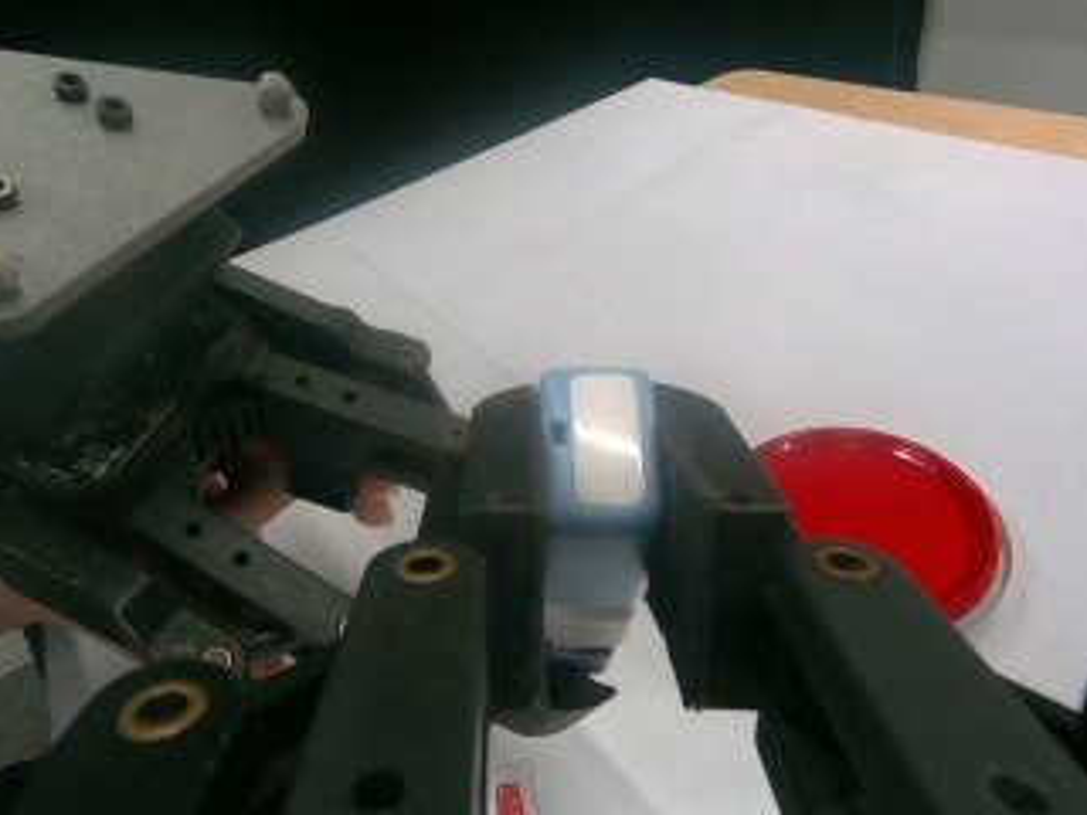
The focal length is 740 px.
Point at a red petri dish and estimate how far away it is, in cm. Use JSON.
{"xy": [878, 494], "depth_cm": 21.7}
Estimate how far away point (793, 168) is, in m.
0.420
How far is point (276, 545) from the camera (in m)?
0.271
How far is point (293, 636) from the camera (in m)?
0.125
